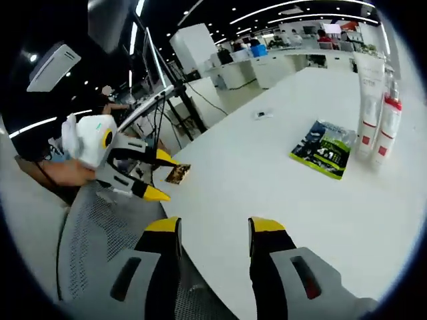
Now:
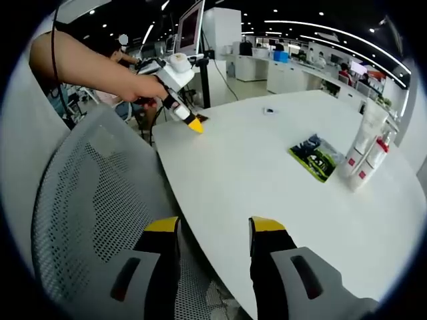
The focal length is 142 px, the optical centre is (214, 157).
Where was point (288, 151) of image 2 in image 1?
[291, 156]
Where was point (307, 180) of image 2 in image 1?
[322, 181]
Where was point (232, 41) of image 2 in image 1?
[209, 55]
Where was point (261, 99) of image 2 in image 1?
[250, 103]
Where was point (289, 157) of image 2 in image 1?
[293, 162]
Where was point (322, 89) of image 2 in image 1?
[310, 64]
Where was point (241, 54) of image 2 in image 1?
[223, 63]
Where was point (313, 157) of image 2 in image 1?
[321, 151]
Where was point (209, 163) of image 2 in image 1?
[206, 200]
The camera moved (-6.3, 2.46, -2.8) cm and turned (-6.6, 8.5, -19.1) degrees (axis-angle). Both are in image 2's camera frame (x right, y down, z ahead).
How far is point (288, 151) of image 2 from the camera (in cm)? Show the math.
Match in image 1: (291, 156)
Lens distortion: too large to triangulate
Estimated depth: about 30.0 cm
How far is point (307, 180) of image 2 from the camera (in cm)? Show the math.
Match in image 1: (322, 181)
Lens distortion: too large to triangulate
Estimated depth: about 23.8 cm
